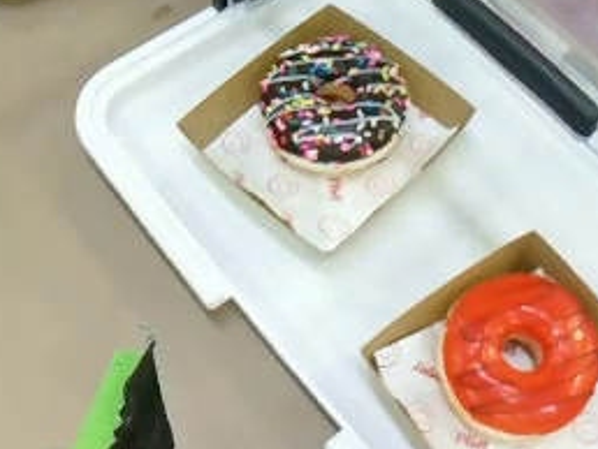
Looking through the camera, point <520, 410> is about 43 cm away.
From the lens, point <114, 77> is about 54 cm away.
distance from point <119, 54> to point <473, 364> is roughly 33 cm
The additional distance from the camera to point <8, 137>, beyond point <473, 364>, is 11 cm.
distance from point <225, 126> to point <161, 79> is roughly 6 cm
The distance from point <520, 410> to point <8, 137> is 37 cm.
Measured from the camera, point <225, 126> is 54 cm away.
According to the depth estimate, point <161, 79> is 55 cm from the camera.
